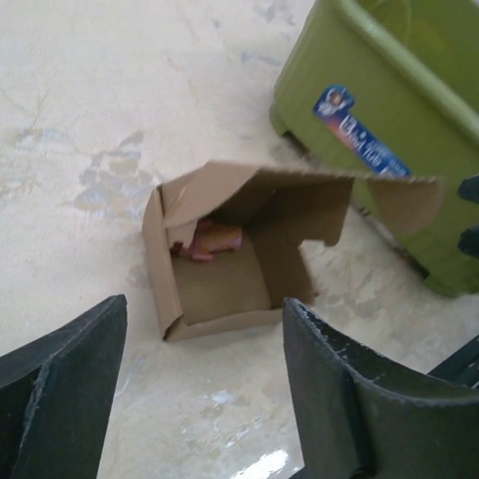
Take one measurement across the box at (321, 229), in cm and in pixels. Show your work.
Physical size ≈ 20.3 cm
Opposite edges: (148, 258), (437, 210)
Size in pixels = √((437 - 148)² + (258 - 210)²) = 293 px
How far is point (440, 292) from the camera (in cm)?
43.8
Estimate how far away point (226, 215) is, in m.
0.34
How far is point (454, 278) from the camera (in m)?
0.41
